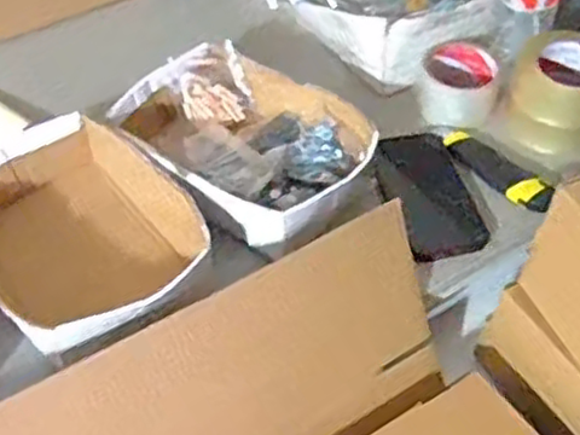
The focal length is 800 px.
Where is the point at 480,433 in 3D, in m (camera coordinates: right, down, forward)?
(0.158, 0.180, 0.662)

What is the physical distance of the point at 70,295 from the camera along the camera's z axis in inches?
30.71

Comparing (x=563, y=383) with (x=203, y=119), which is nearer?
(x=563, y=383)

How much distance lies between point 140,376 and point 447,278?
0.325 meters

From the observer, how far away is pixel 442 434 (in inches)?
26.23

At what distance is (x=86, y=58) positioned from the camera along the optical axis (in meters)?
1.024

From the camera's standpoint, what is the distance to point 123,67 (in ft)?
3.358

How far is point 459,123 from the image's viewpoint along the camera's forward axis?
0.919 meters

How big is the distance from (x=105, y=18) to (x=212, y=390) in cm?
61.2

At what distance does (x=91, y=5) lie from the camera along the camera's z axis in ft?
3.500

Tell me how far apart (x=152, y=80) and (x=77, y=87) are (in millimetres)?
173

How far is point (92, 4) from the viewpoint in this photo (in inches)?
42.00

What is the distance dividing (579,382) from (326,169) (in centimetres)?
32.3

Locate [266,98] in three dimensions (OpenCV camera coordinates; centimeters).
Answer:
(-2.7, -13.3, 90.4)

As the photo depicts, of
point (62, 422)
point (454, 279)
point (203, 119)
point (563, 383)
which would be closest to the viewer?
point (62, 422)

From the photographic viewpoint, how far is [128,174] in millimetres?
849

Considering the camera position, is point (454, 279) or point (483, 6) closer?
point (454, 279)

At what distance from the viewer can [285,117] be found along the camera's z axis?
0.880m

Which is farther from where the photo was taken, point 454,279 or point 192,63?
point 192,63

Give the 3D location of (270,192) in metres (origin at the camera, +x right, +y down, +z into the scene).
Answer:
(-0.020, -0.024, 0.796)

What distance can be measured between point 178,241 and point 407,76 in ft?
1.137

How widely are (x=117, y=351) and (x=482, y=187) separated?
1.424 ft

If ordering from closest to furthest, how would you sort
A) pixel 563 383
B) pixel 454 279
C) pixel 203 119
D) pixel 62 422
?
pixel 62 422 < pixel 563 383 < pixel 454 279 < pixel 203 119
